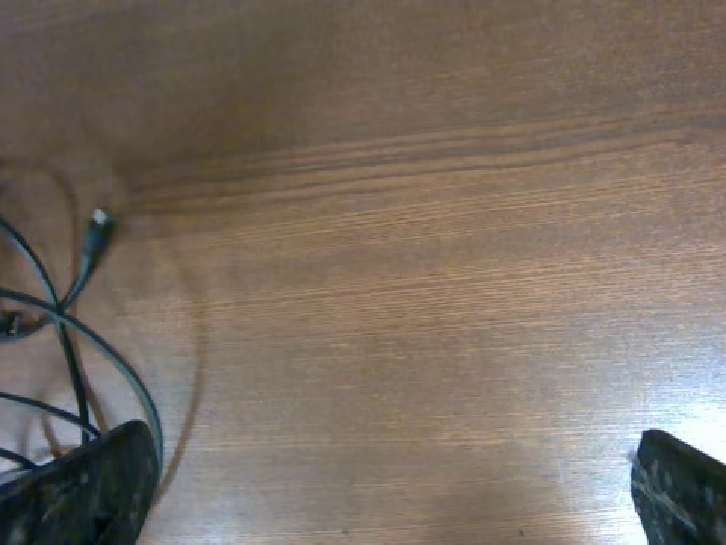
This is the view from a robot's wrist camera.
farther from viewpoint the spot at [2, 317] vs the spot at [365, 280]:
The spot at [2, 317].
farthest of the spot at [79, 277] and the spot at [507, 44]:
The spot at [79, 277].
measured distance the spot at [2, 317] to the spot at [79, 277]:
8 centimeters.
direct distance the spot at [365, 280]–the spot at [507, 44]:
18 centimeters.
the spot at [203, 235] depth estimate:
37 centimeters.
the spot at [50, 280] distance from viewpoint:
40 centimeters.
